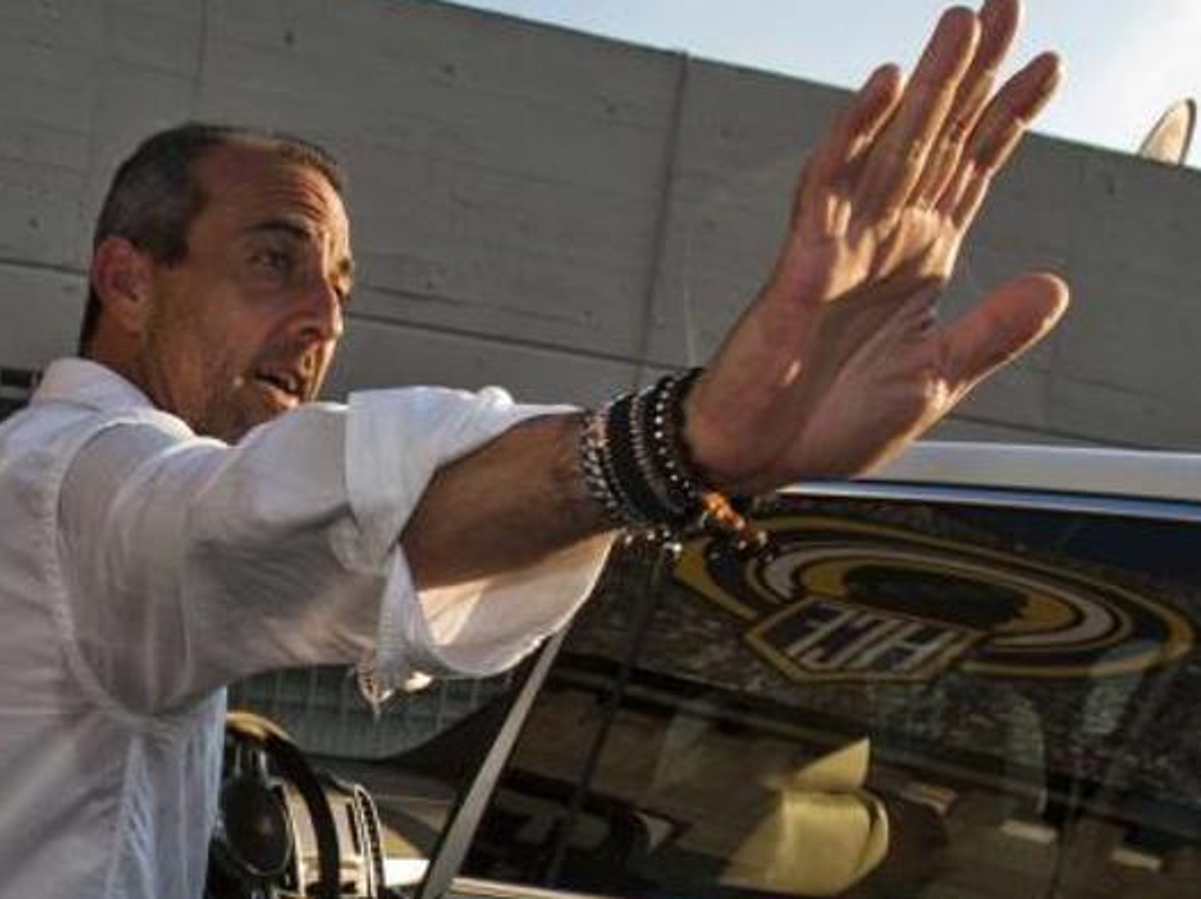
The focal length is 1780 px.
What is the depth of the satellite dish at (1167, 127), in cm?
773.8
